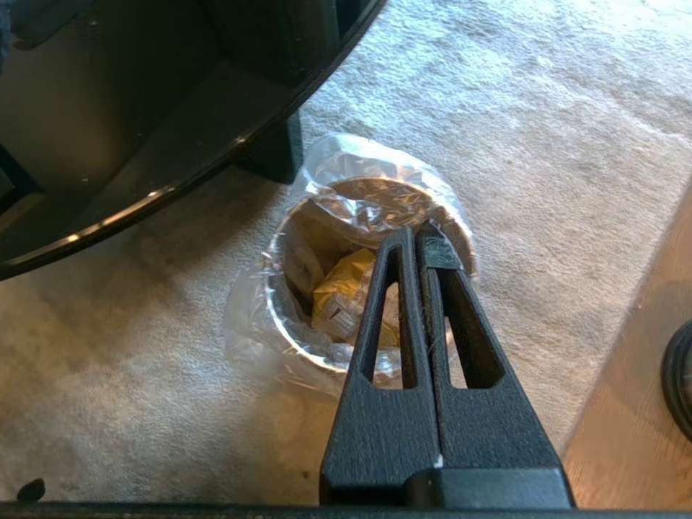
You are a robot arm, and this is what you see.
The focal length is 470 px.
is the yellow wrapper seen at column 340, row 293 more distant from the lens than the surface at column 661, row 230 No.
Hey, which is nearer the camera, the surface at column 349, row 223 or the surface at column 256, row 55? The surface at column 256, row 55.
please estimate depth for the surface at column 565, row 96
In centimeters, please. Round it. 79 cm.
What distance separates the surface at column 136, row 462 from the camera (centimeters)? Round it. 66 cm.
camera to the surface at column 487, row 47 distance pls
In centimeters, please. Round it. 83 cm.
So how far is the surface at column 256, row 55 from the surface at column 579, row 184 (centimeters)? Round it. 59 cm.
